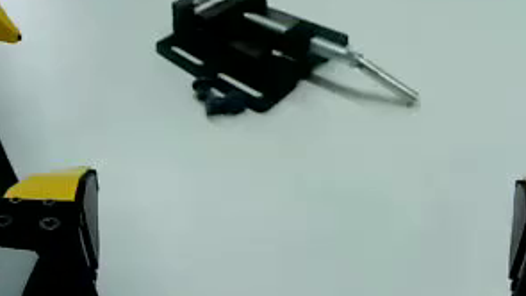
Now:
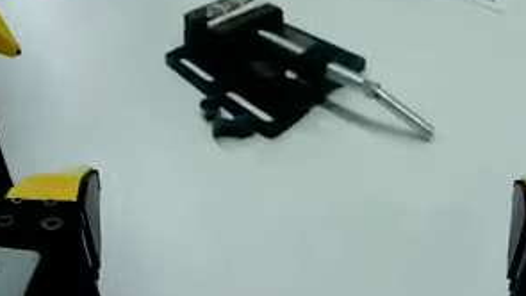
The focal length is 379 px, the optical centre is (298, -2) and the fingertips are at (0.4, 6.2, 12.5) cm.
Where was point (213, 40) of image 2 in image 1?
[200, 25]
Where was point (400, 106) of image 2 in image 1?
[384, 74]
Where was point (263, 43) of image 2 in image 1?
[248, 25]
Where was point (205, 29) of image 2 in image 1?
[193, 15]
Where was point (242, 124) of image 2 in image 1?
[233, 101]
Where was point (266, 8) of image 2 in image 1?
out of view
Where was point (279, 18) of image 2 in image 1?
[262, 1]
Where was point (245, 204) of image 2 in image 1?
[239, 176]
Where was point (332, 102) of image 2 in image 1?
[318, 76]
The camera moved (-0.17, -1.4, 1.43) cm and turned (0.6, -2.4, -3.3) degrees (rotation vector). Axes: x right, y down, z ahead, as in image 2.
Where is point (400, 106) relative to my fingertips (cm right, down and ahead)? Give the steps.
Match in image 1: (384, 74)
Lens distortion: too large to triangulate
Depth ≈ 27.6 cm
Right of the camera ≈ 7.8 cm
Down from the camera ≈ 8.3 cm
Offset = (right, down, depth) - fingertips = (7.8, 8.3, 27.6) - (0.4, 6.2, 12.5) = (7.4, 2.1, 15.1) cm
Would the fingertips close on that exact spot? no
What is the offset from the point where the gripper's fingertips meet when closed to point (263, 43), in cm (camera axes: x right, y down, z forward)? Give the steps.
Match in image 1: (248, 25)
Lens distortion: small
With the camera's turn undone = (248, 25) rotated by (-0.6, 2.4, 3.3) degrees = (262, 26)
Disparity in y = 26 - 43 = -17 px
Pixels from centre = 26 - (-2) = 28 px
Depth = (focal length · move down - pixels from centre · move ahead) / disparity = (379 · (-1.4) - 28 · 1.43) / (-17) = (-530.6 - 40.04) / (-17) = -570.64 / (-17) = 33.6 cm
Right of the camera = (x - centre x) · depth / focal length = (263 - 298) · 33.6 / 379 = -3.1 cm
Down from the camera = (y - centre y) · depth / focal length = (43 - (-2)) · 33.6 / 379 = 4.0 cm
Offset = (right, down, depth) - fingertips = (-3.1, 4.0, 33.6) - (0.4, 6.2, 12.5) = (-3.5, -2.2, 21.1) cm
Would the fingertips close on that exact spot? no
